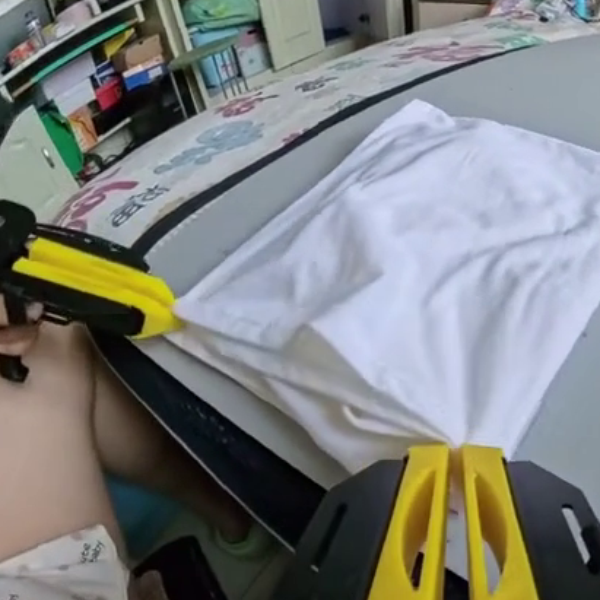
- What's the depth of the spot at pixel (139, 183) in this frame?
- about 71.7 centimetres
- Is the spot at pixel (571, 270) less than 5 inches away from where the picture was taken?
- no
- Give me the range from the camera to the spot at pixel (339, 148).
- about 52.2 centimetres
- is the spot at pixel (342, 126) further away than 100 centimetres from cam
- no
